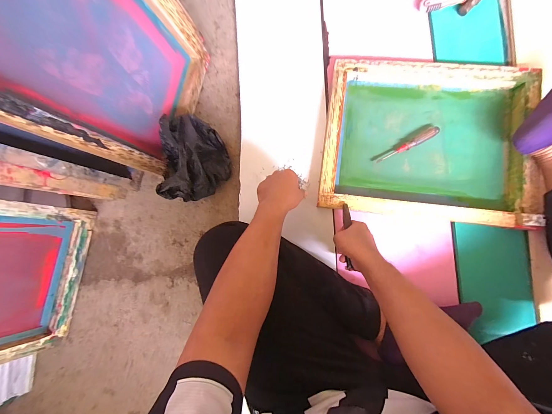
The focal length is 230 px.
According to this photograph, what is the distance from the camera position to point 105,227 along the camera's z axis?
25.69 inches

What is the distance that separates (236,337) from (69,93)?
18.98 inches

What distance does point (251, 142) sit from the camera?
0.625m

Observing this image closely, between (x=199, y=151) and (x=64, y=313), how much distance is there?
21.08 inches

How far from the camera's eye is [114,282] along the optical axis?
0.626m

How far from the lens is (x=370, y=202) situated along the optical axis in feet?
1.796

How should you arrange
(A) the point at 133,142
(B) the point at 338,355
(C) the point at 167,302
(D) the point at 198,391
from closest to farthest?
(D) the point at 198,391 → (B) the point at 338,355 → (A) the point at 133,142 → (C) the point at 167,302

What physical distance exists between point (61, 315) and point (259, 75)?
804 millimetres

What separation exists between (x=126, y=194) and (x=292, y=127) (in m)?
0.496

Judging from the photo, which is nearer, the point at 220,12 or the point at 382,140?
the point at 382,140

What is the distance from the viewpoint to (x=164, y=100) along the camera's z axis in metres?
0.577

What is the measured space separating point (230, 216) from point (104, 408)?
22.10 inches

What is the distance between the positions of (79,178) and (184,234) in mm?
257

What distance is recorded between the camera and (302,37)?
64.0cm

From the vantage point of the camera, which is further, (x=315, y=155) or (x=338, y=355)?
(x=315, y=155)

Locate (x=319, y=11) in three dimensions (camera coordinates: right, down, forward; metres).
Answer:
(0.115, -0.524, 0.629)

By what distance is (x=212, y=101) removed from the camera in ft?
2.147

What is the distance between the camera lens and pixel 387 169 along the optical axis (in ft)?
1.886

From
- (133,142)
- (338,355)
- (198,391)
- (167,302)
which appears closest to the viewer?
(198,391)

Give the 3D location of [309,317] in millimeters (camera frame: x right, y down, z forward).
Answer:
(69, 230, 488)

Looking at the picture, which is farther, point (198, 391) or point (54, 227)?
point (54, 227)

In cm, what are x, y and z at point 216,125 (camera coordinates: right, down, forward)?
(-16.5, -22.6, 65.3)

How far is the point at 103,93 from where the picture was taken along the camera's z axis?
0.455 m
